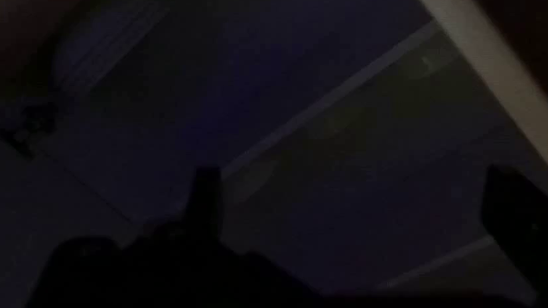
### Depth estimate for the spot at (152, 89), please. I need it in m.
Around 0.861 m.

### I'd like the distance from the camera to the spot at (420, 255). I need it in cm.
Around 91.9 cm.

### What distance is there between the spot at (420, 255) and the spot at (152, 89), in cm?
Around 57.9 cm.

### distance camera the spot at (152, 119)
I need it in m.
Around 0.900 m.

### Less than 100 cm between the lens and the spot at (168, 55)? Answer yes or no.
Yes.

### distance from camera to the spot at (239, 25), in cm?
Around 77.7 cm.

